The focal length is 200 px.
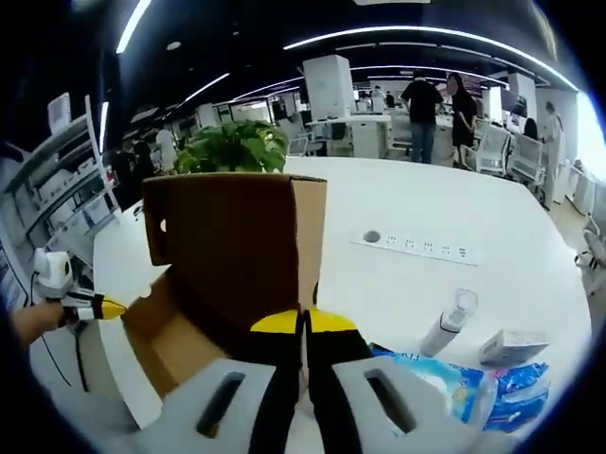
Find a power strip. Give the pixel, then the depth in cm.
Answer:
[417,249], 36.0 cm

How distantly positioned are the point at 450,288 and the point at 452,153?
2741 millimetres

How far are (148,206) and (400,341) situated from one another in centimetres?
42.4

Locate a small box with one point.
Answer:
(516, 345)

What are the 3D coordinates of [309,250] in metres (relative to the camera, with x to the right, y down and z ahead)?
(0.003, 0.014, 0.107)

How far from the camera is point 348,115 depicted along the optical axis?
3.361 meters

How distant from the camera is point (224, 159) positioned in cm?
52.7

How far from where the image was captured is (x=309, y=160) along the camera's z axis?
3.325ft

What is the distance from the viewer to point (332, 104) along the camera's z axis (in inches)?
176.43

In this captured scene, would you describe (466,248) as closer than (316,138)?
Yes

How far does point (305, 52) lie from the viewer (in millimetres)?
3617

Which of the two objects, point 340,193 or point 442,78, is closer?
point 340,193

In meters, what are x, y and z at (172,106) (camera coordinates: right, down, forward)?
(-3.816, -3.431, 4.148)

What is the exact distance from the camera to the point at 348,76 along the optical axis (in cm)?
435.8

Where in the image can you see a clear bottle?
[453,322]

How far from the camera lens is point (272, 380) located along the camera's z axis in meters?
0.051

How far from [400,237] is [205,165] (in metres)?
0.555

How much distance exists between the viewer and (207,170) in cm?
53.1

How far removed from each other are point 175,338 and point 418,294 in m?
0.430

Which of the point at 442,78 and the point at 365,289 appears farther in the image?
the point at 442,78

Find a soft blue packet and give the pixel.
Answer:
(446,379)
